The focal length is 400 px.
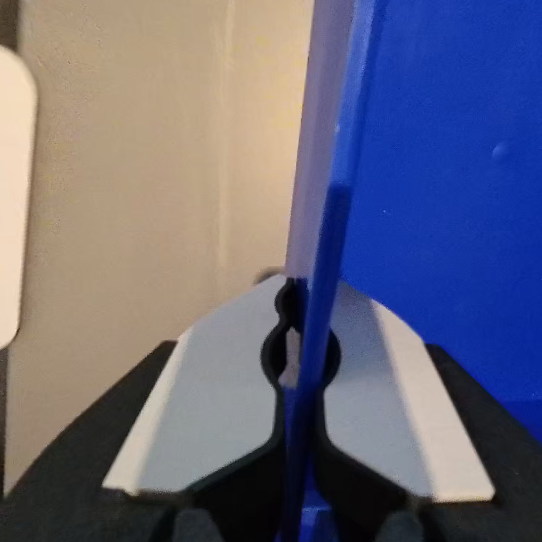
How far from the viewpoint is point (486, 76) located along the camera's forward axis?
0.17 meters

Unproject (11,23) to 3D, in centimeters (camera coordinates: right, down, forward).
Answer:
(-17.5, -16.6, 30.9)

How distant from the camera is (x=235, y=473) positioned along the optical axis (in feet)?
0.21

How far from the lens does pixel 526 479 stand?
0.195 feet

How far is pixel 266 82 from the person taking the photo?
11.78 inches

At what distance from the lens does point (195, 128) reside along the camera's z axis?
0.31 metres

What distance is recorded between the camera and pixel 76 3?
0.30m

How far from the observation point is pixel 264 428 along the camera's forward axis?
0.07 meters

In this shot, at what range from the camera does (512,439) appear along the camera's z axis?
6.7 centimetres

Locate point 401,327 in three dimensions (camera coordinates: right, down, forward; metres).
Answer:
(0.034, 0.015, 0.098)

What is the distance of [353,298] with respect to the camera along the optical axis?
0.11 metres
